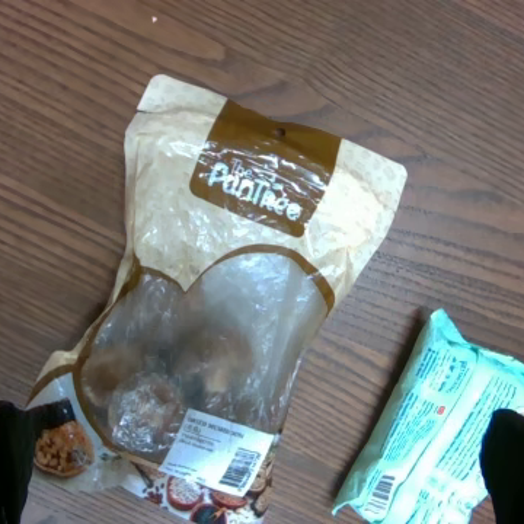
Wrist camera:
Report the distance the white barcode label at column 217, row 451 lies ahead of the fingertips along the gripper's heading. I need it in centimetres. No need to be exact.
~10 cm
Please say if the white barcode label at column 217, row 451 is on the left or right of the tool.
left
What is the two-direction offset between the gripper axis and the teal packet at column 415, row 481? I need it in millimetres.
91 mm right; 151 mm down
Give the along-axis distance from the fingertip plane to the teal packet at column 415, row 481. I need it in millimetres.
~110 mm
